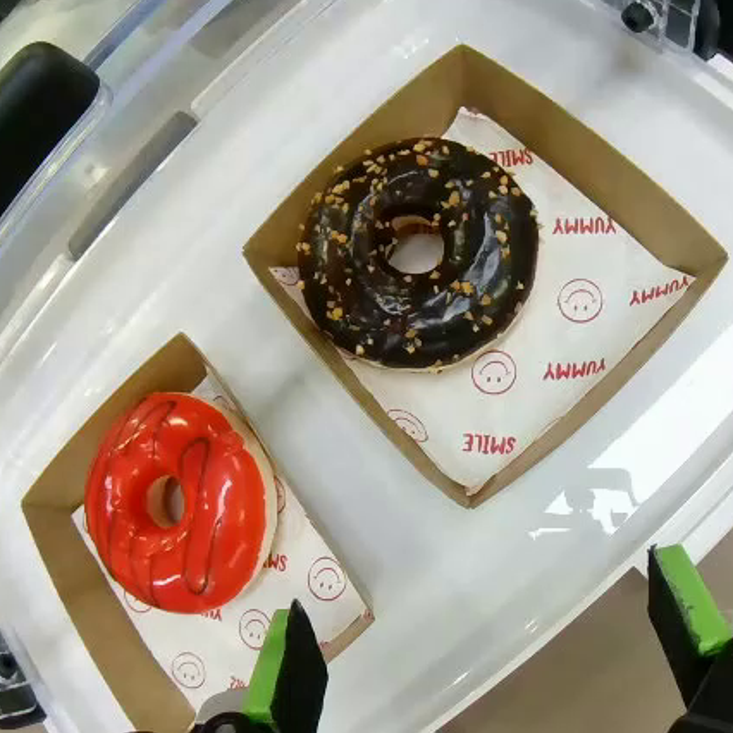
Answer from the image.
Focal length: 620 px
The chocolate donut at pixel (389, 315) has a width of 8.9 centimetres.
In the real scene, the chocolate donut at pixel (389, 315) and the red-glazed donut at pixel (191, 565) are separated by 11.5 centimetres, point to point.
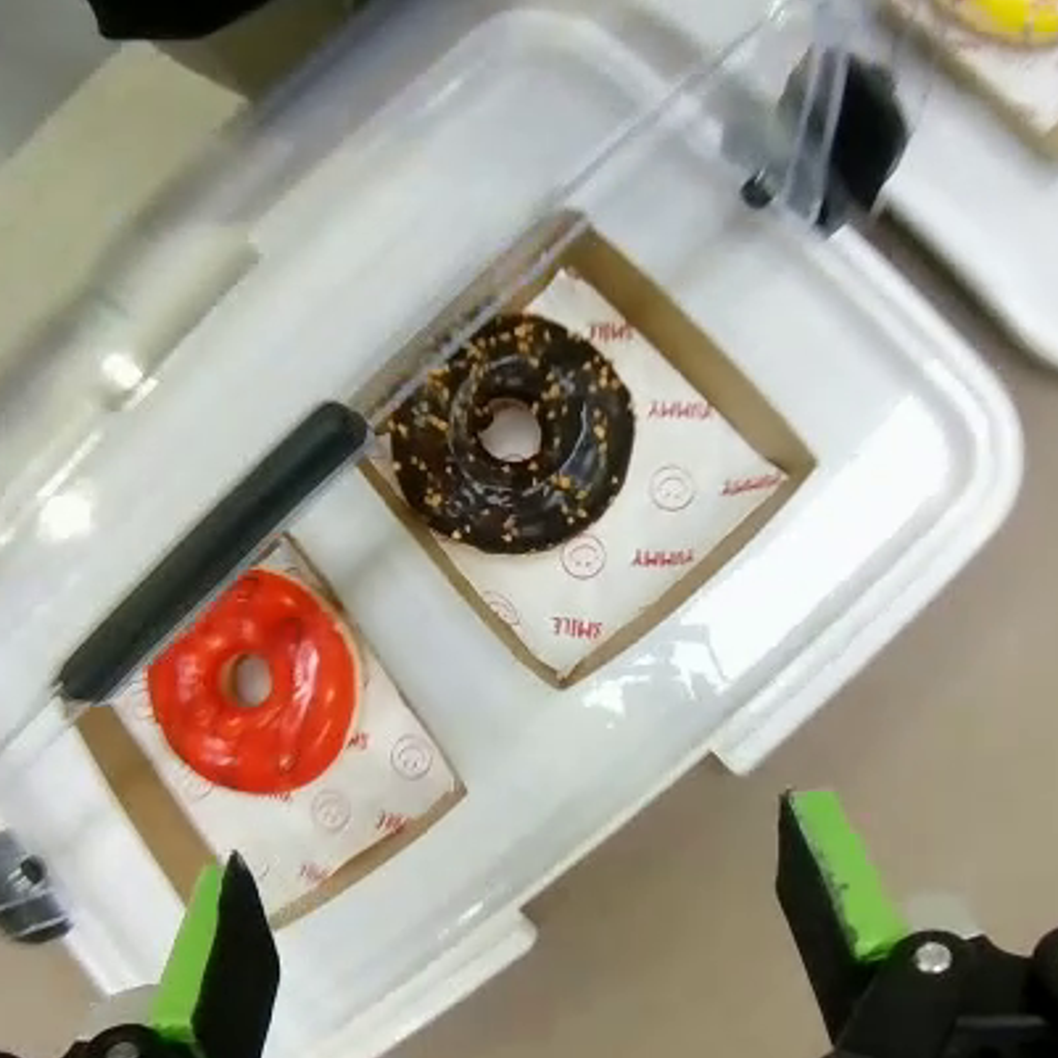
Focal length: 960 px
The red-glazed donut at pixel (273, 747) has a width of 8.0 centimetres.
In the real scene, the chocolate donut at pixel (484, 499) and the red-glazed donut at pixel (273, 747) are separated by 12.3 centimetres, point to point.
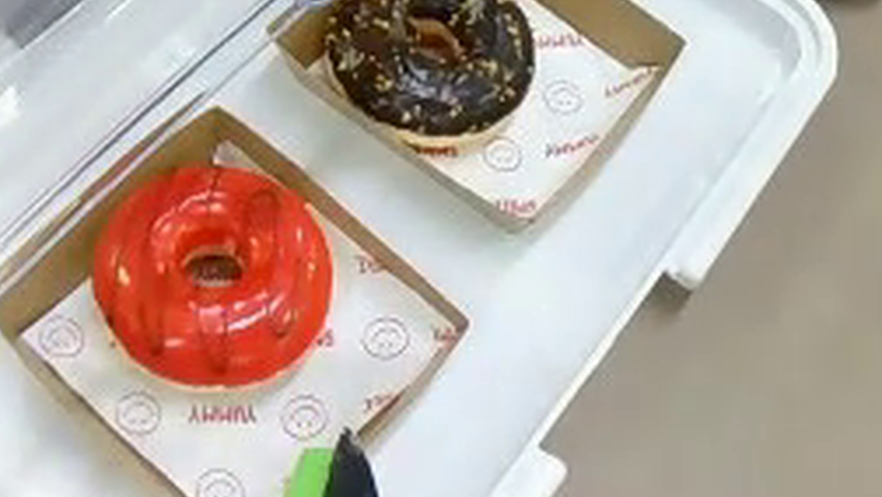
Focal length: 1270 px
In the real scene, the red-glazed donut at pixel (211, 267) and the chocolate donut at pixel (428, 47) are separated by 15.2 centimetres, point to point.
